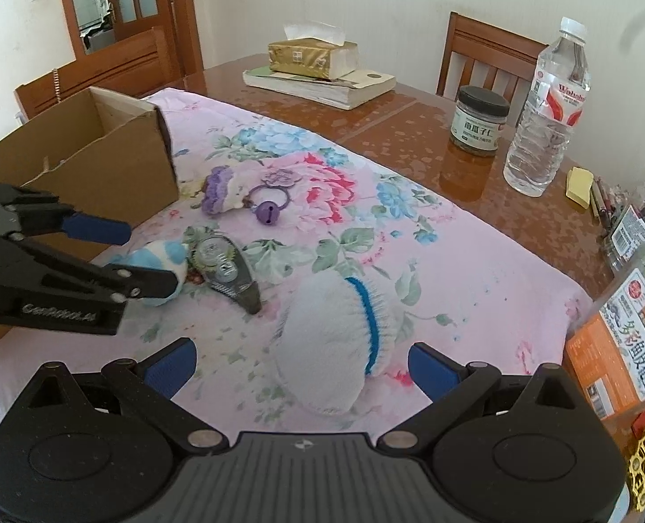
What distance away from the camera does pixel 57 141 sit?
31.8 centimetres

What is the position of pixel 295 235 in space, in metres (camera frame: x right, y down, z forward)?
(-0.023, -0.023, 0.281)

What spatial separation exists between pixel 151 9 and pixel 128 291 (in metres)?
2.461

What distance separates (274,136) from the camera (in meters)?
0.397

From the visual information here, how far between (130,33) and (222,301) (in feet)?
8.664

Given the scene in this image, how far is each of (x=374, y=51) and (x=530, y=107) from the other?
1.150 m

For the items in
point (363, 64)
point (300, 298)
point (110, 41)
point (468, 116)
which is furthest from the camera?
point (110, 41)

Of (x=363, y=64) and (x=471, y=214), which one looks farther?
(x=363, y=64)

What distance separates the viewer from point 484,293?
24.2 centimetres

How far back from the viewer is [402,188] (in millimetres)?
329

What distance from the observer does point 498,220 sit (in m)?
0.305

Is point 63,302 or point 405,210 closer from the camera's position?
point 63,302

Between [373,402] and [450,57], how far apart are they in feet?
3.886

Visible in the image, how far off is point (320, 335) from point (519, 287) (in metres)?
0.184

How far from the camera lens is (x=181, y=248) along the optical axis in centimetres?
22.3

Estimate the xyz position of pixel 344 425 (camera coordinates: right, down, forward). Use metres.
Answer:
(0.014, 0.097, 0.179)

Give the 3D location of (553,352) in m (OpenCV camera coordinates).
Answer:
(0.175, 0.067, 0.198)

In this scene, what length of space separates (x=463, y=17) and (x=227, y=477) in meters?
1.277

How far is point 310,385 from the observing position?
16.6 cm

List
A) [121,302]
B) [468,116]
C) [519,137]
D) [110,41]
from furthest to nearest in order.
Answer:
[110,41]
[468,116]
[519,137]
[121,302]

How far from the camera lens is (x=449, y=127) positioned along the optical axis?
1.450 ft

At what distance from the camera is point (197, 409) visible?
7.10 inches

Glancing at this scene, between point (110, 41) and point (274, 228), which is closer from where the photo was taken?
point (274, 228)
